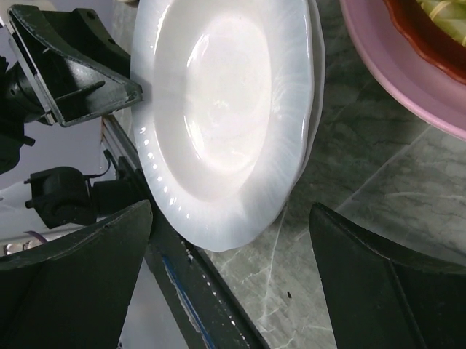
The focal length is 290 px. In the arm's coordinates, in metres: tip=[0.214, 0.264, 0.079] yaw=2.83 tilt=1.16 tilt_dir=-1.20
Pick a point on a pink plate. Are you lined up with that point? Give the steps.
Pink plate: pixel (394, 81)
Spot straight below the gripper: (243, 206)
Gap right in the picture ≈ 0.063 m
Gap up in the picture ≈ 0.058 m
Picture right, in the arm's axes = (cos(yaw), sin(yaw)) = (cos(2.83), sin(2.83)) = (-0.952, 0.307)
Picture up, in the arm's axes = (-sin(yaw), cos(yaw)) = (-0.307, -0.952)
Move = gap right × picture right + gap up × picture up = 0.063 × (-0.952, 0.307) + 0.058 × (-0.307, -0.952) = (-0.078, -0.036) m
Goal = tip + move = (0.214, 0.264) + (-0.078, -0.036) = (0.136, 0.228) m
Distance to move = √((-0.078)² + (-0.036)²) = 0.086 m
Lined up (within 0.02 m)? 0.086 ≥ 0.02, so no
